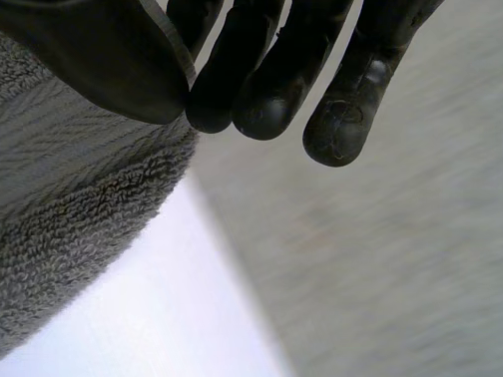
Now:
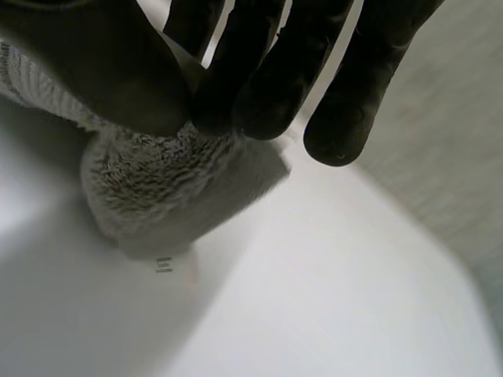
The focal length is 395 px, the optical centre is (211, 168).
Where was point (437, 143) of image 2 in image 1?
[318, 275]
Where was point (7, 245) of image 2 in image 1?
out of view
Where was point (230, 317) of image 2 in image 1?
out of view
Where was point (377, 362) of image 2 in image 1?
out of view
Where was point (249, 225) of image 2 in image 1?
[71, 349]
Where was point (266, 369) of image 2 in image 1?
out of view
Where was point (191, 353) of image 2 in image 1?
out of view
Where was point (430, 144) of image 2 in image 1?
[312, 273]
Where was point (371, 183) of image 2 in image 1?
[251, 288]
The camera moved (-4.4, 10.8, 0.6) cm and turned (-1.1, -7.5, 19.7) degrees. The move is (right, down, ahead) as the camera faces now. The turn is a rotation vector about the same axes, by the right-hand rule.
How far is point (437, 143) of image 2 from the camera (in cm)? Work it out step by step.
In image 1: (318, 275)
Lens distortion: small
With the camera's turn undone = (318, 275) rotated by (1.1, 7.5, -19.7) degrees = (405, 219)
Parallax in y = 219 − 143 = 76 px
Pixels from centre = 219 − 168 = 51 px
Depth = (focal length × move down − pixels from centre × move ahead) / parallax = (395 × 10.8 − 51 × 0.6) / 76 = (4266 − 30.6) / 76 = 4235.4 / 76 = 55.7 cm
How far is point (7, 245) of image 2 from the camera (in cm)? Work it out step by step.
In image 1: out of view, so can't triangulate
Estimated depth ≈ 17.1 cm
